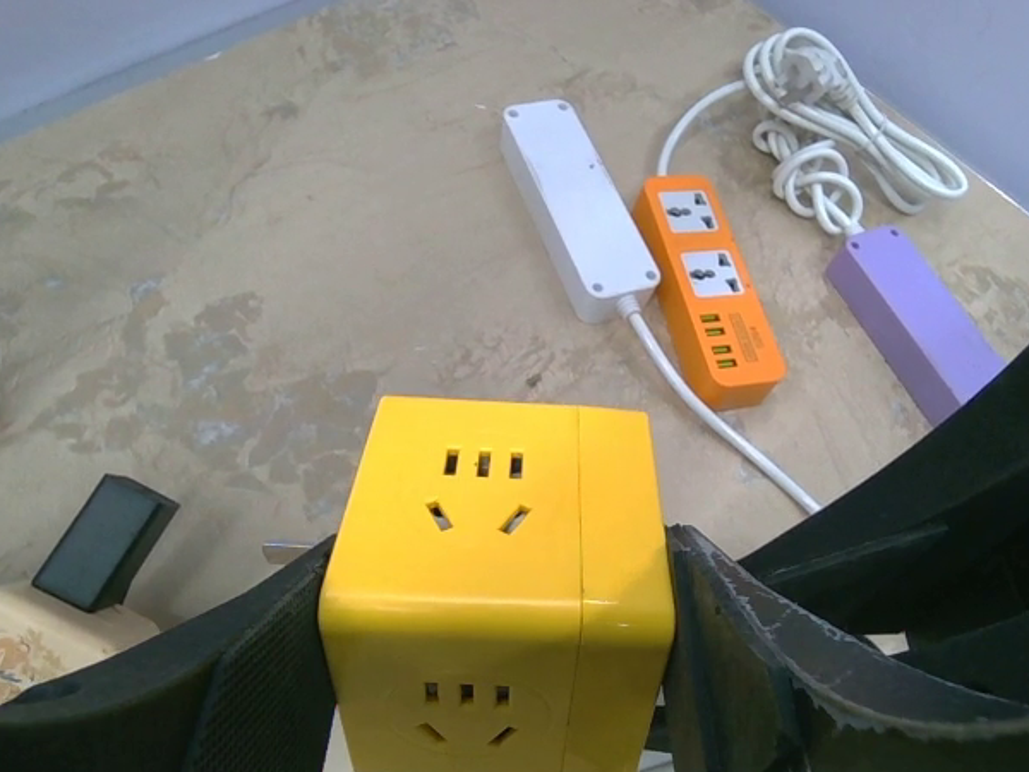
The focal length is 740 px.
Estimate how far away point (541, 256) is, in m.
0.477
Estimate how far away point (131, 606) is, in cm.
34.2
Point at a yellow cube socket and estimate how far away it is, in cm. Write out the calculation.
Pixel: (499, 604)
Opposite edges: (324, 582), (670, 600)
Size in the image = √((670 - 324)² + (600 - 582)²) = 346 px
True size ≈ 5.7 cm
Depth = focal length · true size / size in the image = 740 · 5.7 / 346 = 12.2 cm
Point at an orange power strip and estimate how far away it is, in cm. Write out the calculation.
Pixel: (733, 364)
Opposite edges: (663, 308), (748, 273)
Size in the image = √((748 - 663)² + (308 - 273)²) = 92 px
True size ≈ 5.8 cm
Depth = focal length · true size / size in the image = 740 · 5.8 / 92 = 46.7 cm
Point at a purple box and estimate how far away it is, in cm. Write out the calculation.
Pixel: (945, 361)
Opposite edges: (876, 344), (947, 290)
Size in the image = √((947 - 876)² + (344 - 290)²) = 89 px
True size ≈ 5.8 cm
Depth = focal length · true size / size in the image = 740 · 5.8 / 89 = 48.2 cm
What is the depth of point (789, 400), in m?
0.462
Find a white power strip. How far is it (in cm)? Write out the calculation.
Pixel: (595, 247)
Opposite edges: (536, 225), (614, 186)
Size in the image = √((614 - 536)² + (225 - 186)²) = 87 px
True size ≈ 5.6 cm
Depth = focal length · true size / size in the image = 740 · 5.6 / 87 = 47.6 cm
